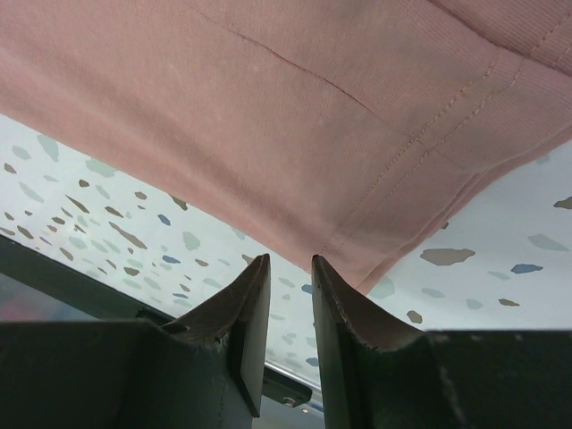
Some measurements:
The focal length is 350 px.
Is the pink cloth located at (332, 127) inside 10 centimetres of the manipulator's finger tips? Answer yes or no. yes
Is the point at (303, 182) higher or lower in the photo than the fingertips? higher
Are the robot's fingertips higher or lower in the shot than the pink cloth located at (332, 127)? lower
